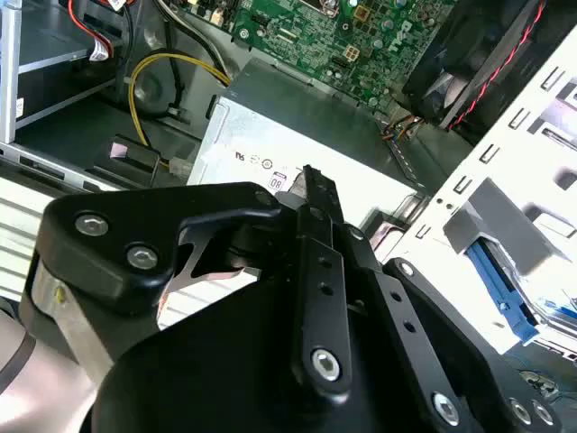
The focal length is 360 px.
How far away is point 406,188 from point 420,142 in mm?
90

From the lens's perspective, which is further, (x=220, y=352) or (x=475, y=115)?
(x=475, y=115)

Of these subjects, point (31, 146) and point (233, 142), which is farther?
point (31, 146)

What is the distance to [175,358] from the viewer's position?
0.06 meters

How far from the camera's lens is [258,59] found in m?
0.33

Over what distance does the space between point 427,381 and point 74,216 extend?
7.9cm

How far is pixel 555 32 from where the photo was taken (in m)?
0.17

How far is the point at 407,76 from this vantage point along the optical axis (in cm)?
31.7

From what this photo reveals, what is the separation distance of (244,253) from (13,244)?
22.5 centimetres

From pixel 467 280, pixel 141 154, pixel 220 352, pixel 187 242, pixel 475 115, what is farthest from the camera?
pixel 467 280

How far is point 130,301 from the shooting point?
0.07 m

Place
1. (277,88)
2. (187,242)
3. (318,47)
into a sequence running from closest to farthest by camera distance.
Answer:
(187,242)
(277,88)
(318,47)

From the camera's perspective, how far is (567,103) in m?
0.32

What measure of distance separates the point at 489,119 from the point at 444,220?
0.205 feet

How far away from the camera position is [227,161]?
21.8 cm

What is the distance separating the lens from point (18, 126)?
222mm

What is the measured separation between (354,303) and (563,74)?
0.16 meters

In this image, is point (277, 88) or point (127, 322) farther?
point (277, 88)

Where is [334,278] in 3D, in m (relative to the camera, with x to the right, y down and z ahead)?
(0.011, 0.016, 0.088)

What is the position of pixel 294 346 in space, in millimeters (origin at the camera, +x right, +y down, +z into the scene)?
(1, 24, 64)

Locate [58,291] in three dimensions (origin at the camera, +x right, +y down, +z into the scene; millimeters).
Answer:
(-49, 16, 75)

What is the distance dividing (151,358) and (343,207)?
0.605ft

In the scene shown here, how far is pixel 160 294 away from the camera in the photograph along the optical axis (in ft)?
0.24
